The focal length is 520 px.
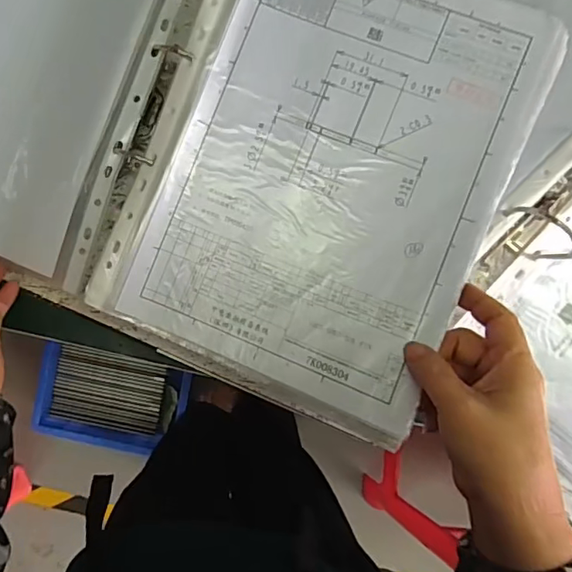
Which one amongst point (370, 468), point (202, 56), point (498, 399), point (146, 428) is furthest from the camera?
point (370, 468)

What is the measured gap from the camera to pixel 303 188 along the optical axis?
14.66 inches

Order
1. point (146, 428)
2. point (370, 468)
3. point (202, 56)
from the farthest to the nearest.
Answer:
point (370, 468) → point (146, 428) → point (202, 56)

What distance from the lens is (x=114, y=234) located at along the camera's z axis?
13.95 inches

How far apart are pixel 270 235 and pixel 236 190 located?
41 millimetres

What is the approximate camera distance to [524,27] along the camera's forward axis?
380mm

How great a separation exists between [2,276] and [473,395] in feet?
1.128

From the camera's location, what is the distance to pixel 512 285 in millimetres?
448

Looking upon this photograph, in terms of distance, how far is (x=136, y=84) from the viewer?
1.180 feet

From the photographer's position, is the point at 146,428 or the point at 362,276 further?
the point at 146,428

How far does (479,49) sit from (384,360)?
8.80 inches

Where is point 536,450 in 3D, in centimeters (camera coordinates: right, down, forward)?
(12.6, 8.4, 30.8)

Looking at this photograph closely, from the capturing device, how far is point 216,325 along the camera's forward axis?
0.368 metres

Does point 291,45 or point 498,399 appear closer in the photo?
point 498,399

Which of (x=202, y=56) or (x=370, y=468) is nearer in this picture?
(x=202, y=56)

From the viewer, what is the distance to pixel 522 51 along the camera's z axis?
381 mm

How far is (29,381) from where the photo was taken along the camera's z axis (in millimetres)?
1050

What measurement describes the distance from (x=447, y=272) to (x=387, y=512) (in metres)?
0.853

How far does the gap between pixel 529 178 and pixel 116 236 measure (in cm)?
30.7

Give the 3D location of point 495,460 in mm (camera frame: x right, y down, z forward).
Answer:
(104, 90, 304)

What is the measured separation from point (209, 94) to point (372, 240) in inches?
6.10

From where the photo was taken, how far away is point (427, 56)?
0.377 metres

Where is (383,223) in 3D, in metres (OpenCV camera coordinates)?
(0.062, -0.045, 0.375)
